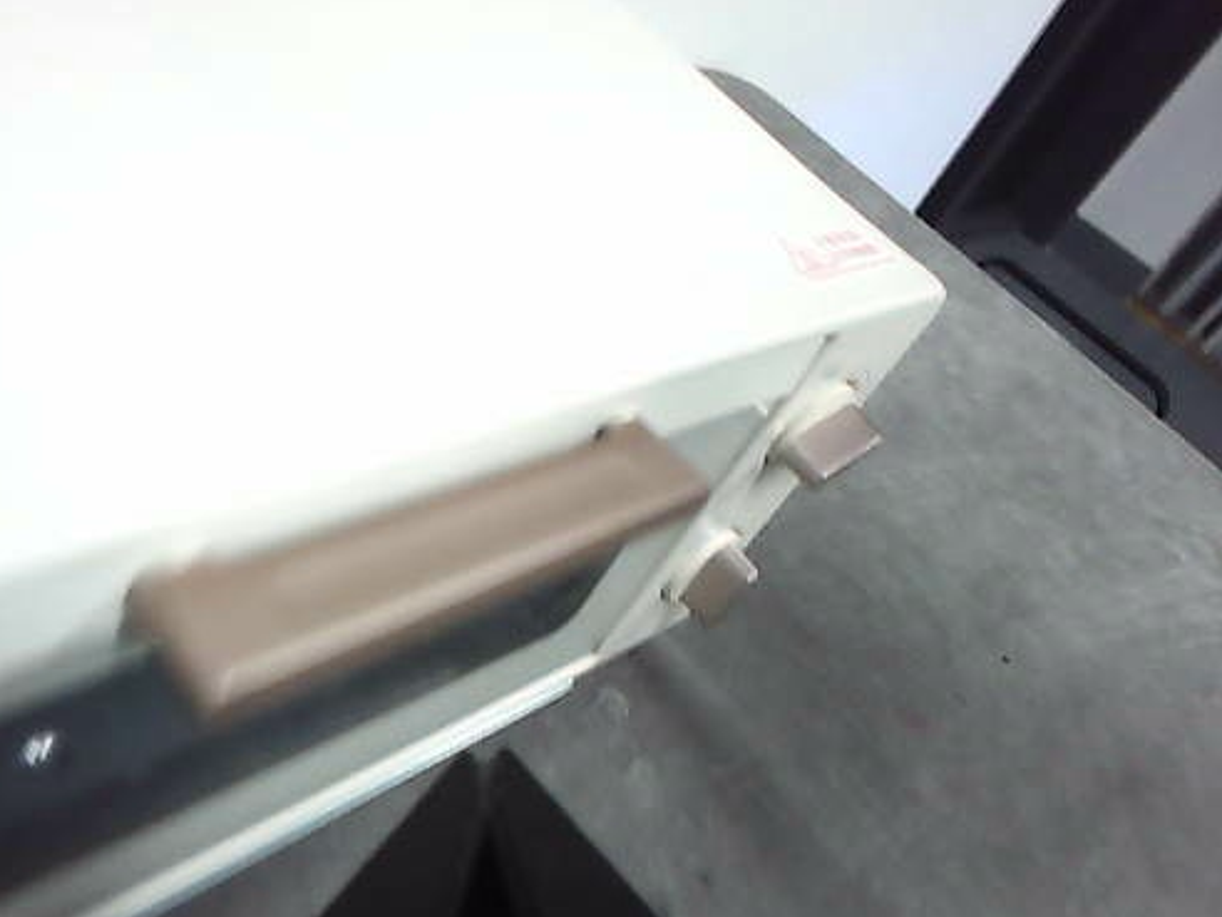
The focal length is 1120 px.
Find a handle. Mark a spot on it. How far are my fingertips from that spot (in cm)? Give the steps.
Where the fingertips would meet: pixel (497, 781), depth ≈ 12.3 cm
Handle: pixel (252, 627), depth ≈ 19.6 cm
Ahead = object depth - fingertip depth = 19.6 - 12.3 = 7.3 cm
Right of the fingertips ≈ -4.2 cm
Down from the fingertips ≈ -0.9 cm
Total distance = √(ahead² + right² + down²) = √(7.3² + (-4.2)² + (-0.9)²) = 8.5 cm
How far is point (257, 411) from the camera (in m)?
0.212
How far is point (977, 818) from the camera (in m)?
0.507
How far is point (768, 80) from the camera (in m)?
1.112
